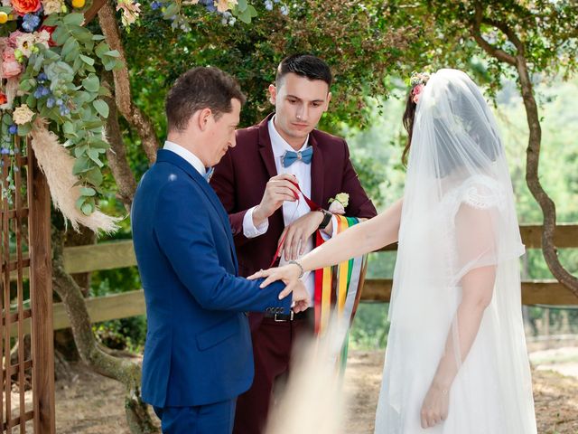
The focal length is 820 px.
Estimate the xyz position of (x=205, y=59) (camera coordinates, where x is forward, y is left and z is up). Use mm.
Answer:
(5234, 533, 1005)

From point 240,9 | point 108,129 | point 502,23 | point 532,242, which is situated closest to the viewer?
point 240,9

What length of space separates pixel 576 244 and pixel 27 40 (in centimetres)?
550

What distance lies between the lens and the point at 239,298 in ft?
8.73

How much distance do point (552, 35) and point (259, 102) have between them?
2.43 metres

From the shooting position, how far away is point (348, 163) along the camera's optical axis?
12.6 feet

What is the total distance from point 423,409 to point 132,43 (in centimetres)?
346

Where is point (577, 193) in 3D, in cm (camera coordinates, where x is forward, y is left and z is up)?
(3077, -1082, 86)

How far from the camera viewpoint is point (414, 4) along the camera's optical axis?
610 cm

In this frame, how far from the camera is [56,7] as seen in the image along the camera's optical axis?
2.98 m

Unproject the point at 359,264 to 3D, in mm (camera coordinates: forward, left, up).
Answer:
(3742, -323, -216)

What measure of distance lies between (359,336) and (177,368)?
20.7 meters

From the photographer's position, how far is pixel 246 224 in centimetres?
343

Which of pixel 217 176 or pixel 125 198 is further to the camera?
pixel 125 198

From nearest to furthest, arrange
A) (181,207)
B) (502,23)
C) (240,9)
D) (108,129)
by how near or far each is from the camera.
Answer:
(181,207)
(240,9)
(108,129)
(502,23)

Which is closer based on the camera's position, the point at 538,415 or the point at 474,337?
the point at 474,337

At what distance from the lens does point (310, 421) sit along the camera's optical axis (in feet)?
13.7

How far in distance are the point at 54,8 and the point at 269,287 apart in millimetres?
1281

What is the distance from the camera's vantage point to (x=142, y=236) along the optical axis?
2.67 m

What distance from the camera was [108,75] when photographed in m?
5.39

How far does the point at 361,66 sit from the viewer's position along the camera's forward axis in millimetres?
4973

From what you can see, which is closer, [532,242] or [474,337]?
[474,337]

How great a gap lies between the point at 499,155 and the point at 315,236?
0.97 meters
